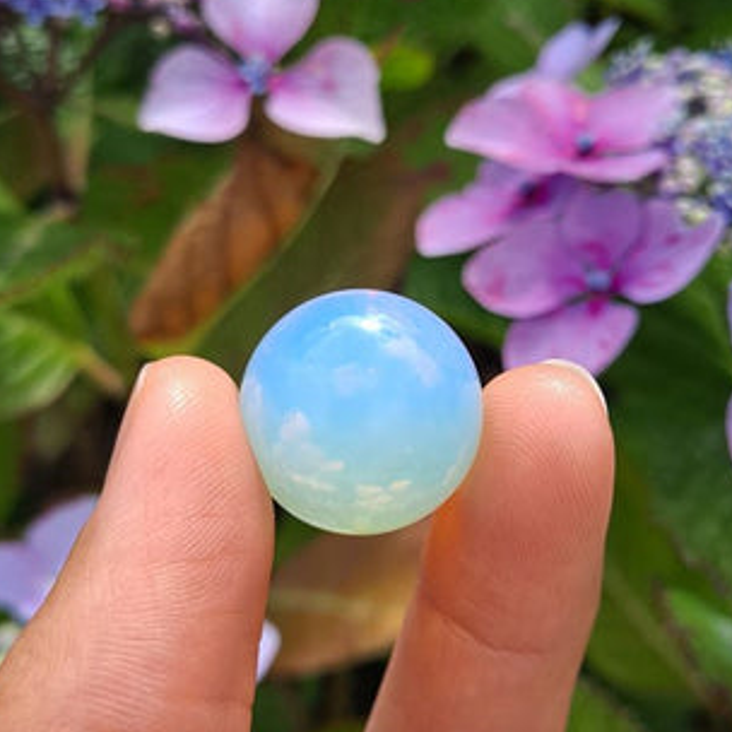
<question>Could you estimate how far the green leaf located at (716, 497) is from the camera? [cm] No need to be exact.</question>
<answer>about 36 centimeters</answer>
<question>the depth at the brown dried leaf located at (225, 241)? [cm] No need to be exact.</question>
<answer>about 40 centimeters</answer>
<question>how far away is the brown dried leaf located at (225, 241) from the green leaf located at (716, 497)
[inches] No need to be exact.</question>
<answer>about 4 inches</answer>
